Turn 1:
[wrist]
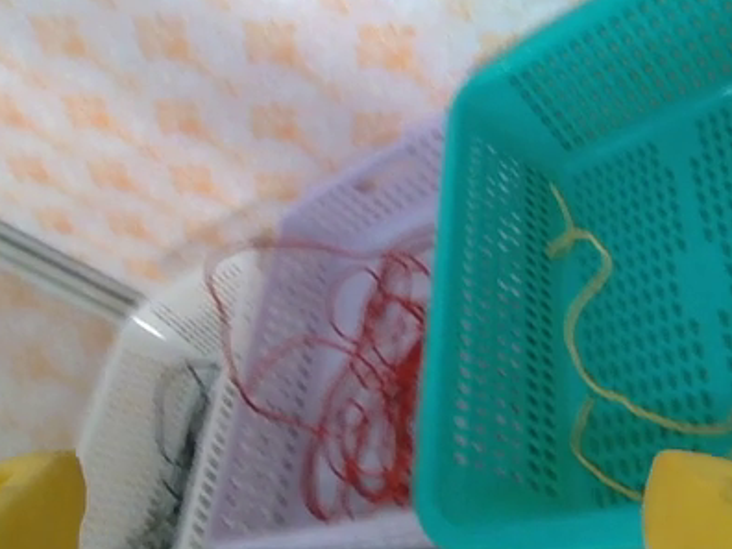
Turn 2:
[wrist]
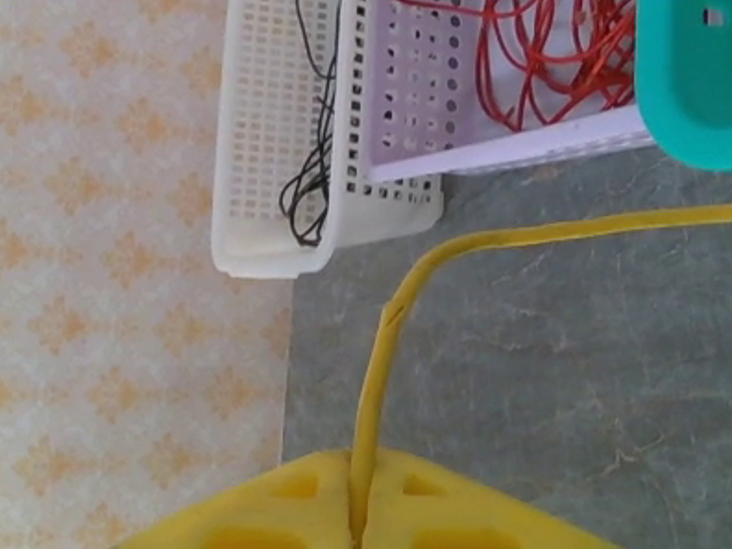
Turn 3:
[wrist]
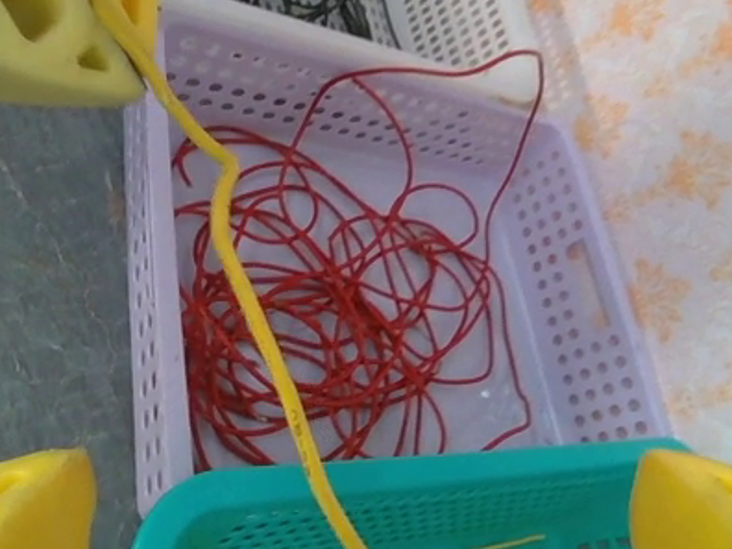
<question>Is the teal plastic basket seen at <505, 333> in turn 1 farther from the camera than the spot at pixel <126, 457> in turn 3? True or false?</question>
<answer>True</answer>
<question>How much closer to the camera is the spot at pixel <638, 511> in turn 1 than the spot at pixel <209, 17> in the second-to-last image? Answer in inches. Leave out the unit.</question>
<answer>18.8</answer>
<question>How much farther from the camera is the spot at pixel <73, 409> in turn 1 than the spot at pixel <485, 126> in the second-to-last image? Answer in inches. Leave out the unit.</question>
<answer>17.2</answer>
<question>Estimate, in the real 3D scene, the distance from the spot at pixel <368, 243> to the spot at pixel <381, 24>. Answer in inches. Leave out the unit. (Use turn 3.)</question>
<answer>8.6</answer>
